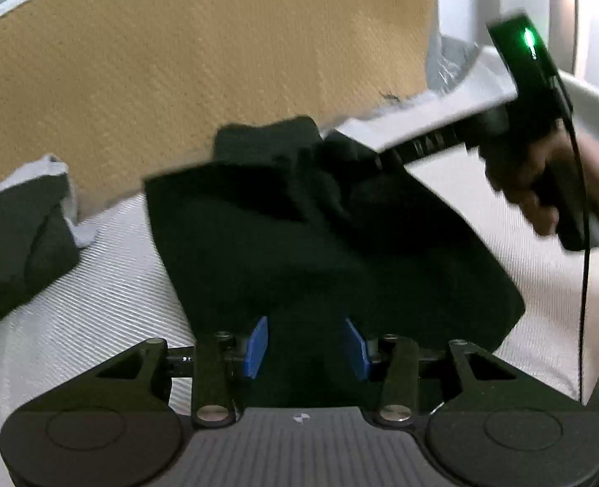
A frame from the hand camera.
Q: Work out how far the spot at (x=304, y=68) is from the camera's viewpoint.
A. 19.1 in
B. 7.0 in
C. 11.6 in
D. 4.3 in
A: A.
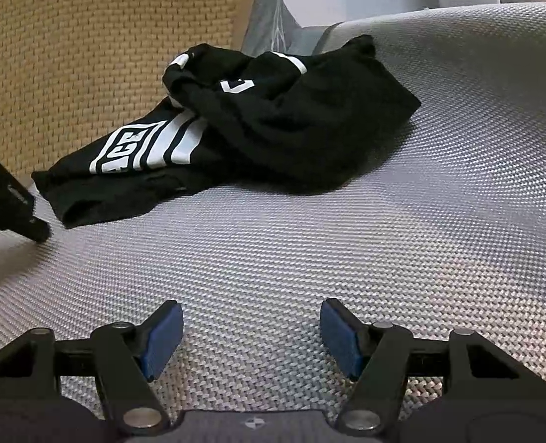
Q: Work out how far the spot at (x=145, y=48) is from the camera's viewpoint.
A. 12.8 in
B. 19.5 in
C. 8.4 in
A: B.
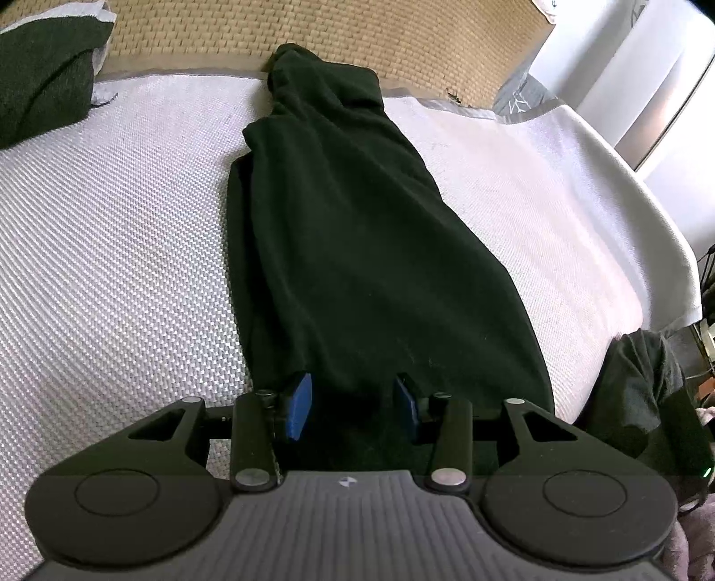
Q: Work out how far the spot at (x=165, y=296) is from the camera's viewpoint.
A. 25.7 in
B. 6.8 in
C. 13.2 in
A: B.
